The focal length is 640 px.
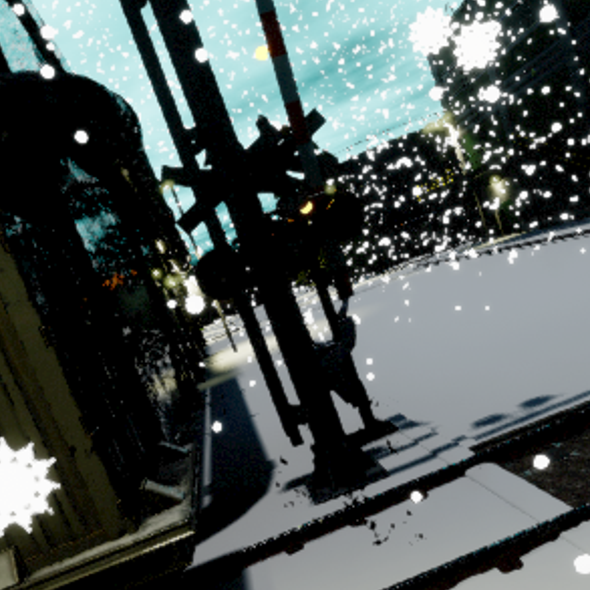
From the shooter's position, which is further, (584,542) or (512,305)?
(512,305)

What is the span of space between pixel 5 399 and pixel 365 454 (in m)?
5.25

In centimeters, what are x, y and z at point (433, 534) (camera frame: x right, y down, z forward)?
(137, 239, 610)

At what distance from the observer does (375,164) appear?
7082 centimetres

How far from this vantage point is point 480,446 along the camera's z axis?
8.55 m

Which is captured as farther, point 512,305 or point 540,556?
point 512,305

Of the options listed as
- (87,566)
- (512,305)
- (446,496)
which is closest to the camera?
(87,566)

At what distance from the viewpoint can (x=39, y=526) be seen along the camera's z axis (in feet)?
15.2

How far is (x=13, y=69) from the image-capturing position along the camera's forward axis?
30.7 ft

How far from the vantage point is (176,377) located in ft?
55.5

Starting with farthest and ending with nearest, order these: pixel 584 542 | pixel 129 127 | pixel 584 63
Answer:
pixel 584 63, pixel 129 127, pixel 584 542

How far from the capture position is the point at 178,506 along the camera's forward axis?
16.3 ft

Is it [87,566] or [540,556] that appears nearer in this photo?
[87,566]

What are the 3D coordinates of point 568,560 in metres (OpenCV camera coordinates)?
(2.17, 2.12, 4.86)

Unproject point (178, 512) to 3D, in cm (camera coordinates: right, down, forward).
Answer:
(-92, 172, 481)

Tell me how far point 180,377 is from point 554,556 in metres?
13.0

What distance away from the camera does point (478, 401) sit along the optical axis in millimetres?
11044

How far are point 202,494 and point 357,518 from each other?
421 centimetres

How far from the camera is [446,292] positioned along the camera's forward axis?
1163 inches

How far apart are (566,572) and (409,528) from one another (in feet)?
6.41

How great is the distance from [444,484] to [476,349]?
854cm

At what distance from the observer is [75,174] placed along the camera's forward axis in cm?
1363

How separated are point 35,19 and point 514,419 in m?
13.3
